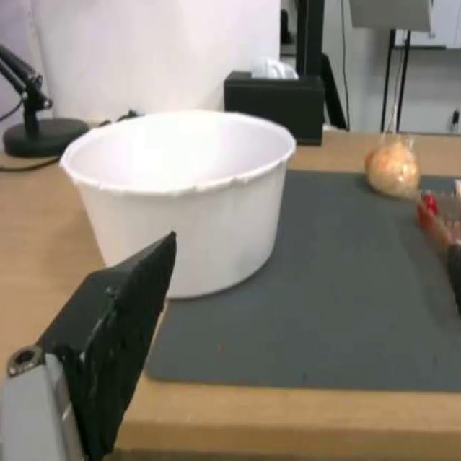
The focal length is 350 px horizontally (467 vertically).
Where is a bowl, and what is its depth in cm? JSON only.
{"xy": [182, 189], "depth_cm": 27.3}
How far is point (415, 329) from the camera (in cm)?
30.7
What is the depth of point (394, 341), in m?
0.30
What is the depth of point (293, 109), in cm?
69.0
